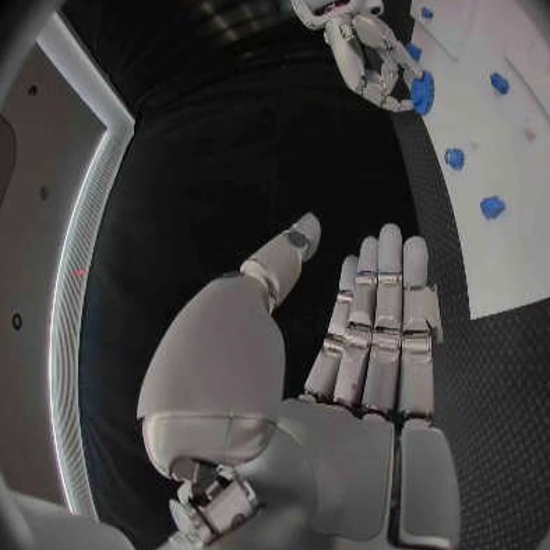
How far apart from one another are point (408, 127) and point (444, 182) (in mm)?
154

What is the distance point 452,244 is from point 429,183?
10.7 centimetres

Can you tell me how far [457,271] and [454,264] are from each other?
11mm

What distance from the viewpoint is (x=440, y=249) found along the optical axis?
227 mm

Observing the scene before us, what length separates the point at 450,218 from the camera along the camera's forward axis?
202 mm

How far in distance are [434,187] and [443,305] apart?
156 mm

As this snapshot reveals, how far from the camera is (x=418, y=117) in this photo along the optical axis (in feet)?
0.801

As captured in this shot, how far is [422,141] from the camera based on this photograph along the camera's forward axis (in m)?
0.248

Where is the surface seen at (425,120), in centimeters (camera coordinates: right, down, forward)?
(24.1, -21.4, 21.8)

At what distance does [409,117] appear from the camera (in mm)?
274

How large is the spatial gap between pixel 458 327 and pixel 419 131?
0.279 metres

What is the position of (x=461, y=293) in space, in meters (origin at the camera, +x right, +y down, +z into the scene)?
(0.246, 0.015, 0.176)

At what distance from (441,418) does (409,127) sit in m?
0.424

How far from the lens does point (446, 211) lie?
21.1cm

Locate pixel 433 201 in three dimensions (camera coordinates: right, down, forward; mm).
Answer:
(261, -105, 242)

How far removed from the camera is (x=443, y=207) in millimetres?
216

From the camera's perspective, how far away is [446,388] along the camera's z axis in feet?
0.594

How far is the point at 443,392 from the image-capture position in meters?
0.185
